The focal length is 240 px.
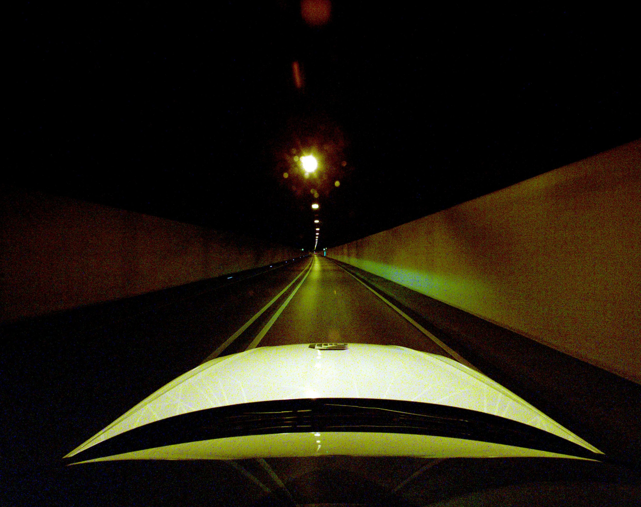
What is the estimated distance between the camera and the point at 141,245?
8.07 meters

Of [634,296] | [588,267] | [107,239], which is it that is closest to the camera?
[634,296]

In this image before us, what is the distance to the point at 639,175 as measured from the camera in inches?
101

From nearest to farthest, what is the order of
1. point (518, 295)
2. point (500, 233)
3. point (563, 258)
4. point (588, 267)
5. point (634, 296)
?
point (634, 296) < point (588, 267) < point (563, 258) < point (518, 295) < point (500, 233)

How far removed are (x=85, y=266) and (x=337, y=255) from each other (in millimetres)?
40066

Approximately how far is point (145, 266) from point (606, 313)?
10947mm

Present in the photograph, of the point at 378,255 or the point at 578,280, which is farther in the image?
the point at 378,255

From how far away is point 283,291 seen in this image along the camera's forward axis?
969 cm

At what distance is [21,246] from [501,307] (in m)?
9.57

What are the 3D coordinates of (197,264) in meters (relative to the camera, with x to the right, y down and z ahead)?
(-6.24, 0.61, 11.75)

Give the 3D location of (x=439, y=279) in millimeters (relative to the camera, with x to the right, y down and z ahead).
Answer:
(3345, 775, 7001)

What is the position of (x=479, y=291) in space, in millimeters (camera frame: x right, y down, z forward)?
(3329, 841, 5179)

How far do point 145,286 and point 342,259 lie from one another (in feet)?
97.9

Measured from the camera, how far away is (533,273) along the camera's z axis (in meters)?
3.84

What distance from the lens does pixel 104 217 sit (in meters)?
6.69

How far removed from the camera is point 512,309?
4.23 meters

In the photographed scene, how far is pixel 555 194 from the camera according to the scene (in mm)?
3525

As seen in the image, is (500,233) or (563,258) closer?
(563,258)

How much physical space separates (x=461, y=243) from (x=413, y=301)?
197cm

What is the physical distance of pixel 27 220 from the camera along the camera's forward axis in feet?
16.4

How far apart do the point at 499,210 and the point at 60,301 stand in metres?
9.81

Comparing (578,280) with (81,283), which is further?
(81,283)

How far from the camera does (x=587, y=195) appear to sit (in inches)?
121
